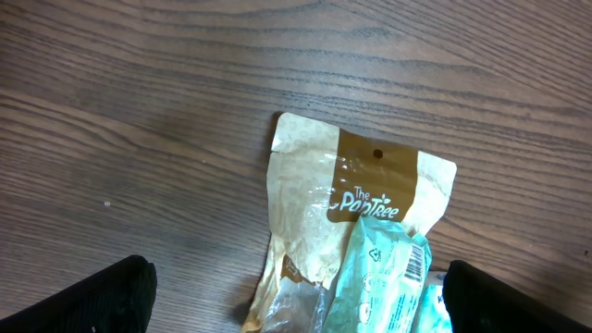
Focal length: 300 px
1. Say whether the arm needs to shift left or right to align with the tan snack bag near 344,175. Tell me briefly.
Pretty sure it's right.
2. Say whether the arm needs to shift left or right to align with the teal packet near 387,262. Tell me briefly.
Pretty sure it's right.
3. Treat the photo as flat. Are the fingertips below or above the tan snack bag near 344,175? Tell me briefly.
The fingertips appear below the tan snack bag near 344,175 in the photo.
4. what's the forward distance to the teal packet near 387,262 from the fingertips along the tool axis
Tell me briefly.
Estimated 3.2 inches.
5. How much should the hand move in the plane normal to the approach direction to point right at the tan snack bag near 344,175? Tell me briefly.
Shift 1.3 inches right and 0.8 inches down.
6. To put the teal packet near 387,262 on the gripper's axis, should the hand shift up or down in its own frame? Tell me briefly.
It's down.
